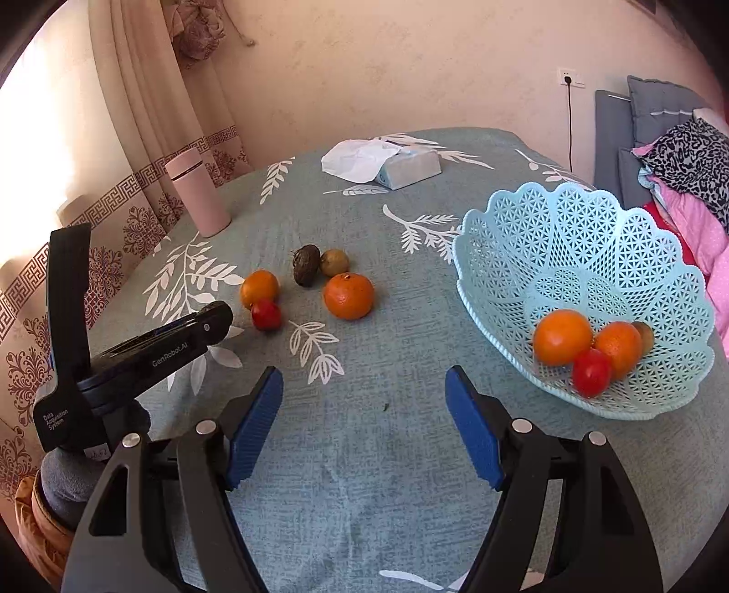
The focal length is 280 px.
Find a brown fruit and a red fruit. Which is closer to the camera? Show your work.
Brown fruit: at (335, 262), depth: about 26.0 cm
Red fruit: at (264, 311), depth: about 22.8 cm
Depths: 22.8 < 26.0
Closer: red fruit
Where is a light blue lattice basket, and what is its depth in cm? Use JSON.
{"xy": [540, 252], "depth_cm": 21.2}
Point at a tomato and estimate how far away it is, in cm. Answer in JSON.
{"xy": [591, 371], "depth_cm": 10.8}
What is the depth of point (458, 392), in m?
0.099
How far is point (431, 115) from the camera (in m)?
0.940
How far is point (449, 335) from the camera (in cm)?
19.3
